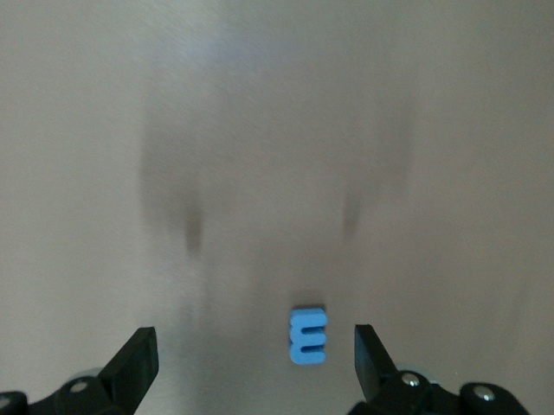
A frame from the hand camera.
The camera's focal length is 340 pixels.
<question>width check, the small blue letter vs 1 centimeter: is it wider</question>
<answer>Yes.</answer>
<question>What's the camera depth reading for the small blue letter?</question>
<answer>Approx. 21.3 centimeters.</answer>
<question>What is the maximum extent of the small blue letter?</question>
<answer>Approx. 3.7 centimeters.</answer>
